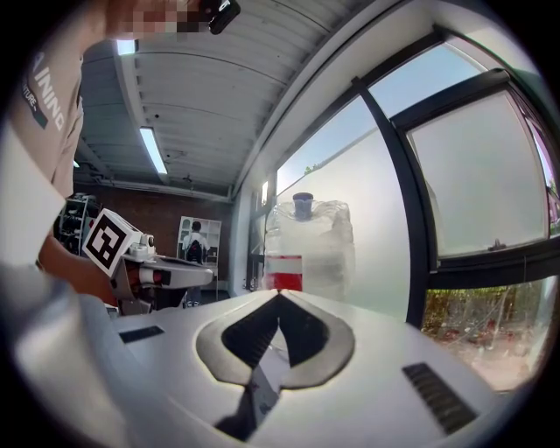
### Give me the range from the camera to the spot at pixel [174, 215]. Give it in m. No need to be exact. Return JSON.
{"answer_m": 2.8}

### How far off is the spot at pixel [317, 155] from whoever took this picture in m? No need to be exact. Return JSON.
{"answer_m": 1.3}

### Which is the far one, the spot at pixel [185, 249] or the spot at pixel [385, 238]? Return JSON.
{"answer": "spot at pixel [185, 249]"}

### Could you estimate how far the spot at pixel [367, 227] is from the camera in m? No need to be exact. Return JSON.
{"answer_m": 0.7}

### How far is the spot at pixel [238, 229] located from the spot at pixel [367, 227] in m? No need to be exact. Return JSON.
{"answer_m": 2.4}

